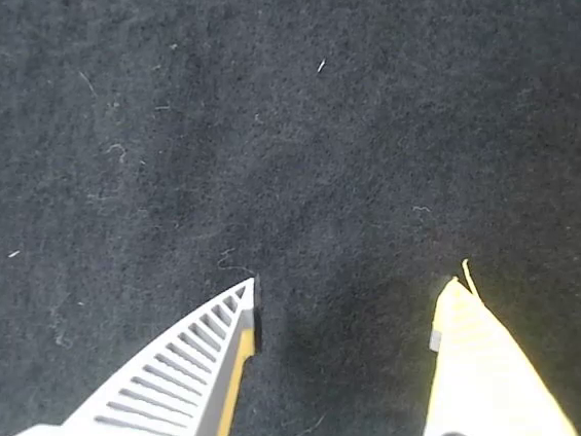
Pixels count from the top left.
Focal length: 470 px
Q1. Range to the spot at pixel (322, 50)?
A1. Around 14.5 cm

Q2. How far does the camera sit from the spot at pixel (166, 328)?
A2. Around 13.8 cm

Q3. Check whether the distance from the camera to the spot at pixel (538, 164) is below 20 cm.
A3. Yes

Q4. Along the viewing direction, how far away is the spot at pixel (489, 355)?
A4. Around 9.7 cm

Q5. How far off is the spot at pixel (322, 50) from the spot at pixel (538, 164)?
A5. Around 7.2 cm

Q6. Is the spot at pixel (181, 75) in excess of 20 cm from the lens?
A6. No

